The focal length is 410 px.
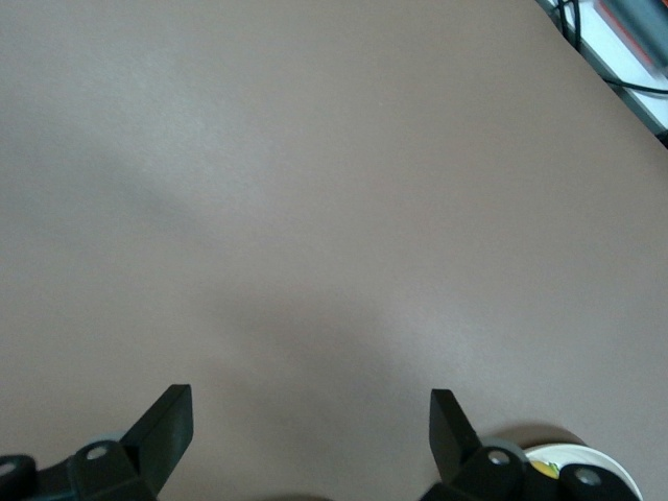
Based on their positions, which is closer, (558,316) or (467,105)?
(467,105)

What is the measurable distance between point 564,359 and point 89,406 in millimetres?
420

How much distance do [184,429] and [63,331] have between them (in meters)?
0.225

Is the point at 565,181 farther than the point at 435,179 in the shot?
Yes

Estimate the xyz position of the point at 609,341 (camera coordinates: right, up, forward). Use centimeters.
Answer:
(26.8, -8.6, 39.6)

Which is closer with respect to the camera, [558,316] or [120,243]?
[120,243]

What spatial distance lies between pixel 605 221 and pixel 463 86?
7.57 inches

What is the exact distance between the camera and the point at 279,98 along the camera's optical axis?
32.8 centimetres

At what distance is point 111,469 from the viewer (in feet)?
0.329

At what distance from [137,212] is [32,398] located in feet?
0.530

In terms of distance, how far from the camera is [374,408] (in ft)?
1.166

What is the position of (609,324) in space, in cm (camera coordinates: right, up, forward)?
(26.8, -6.8, 39.5)

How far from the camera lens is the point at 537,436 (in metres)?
0.385

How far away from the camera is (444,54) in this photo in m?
0.353

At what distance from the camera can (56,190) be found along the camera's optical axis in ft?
0.991

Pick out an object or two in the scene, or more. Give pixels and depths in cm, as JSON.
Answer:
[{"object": "pinkish-white plate", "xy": [585, 454], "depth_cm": 37.1}]

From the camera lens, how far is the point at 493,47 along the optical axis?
0.361m

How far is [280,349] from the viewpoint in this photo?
1.109 feet
